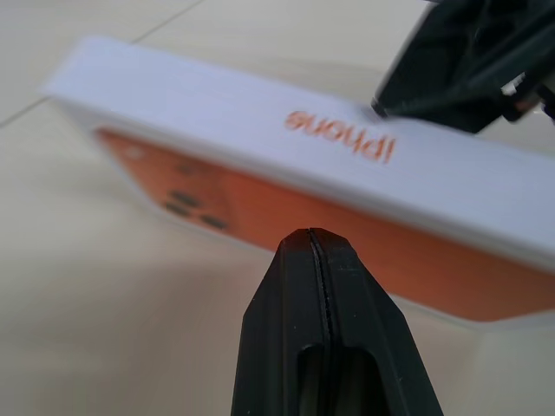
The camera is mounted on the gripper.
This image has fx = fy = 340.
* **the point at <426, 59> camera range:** 9.6 cm.
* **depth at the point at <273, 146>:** 9.9 cm.
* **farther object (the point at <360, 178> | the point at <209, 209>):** The point at <209, 209>.
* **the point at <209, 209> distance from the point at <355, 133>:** 7.6 cm.
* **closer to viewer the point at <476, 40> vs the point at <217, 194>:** The point at <476, 40>.
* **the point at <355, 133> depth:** 10.0 cm.
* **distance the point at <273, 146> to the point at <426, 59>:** 5.0 cm.
